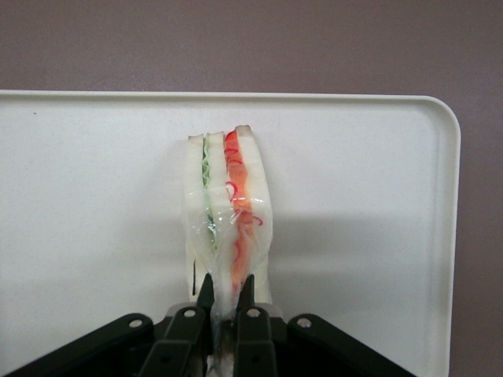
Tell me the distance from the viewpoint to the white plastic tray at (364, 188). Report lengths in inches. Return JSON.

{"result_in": 10}

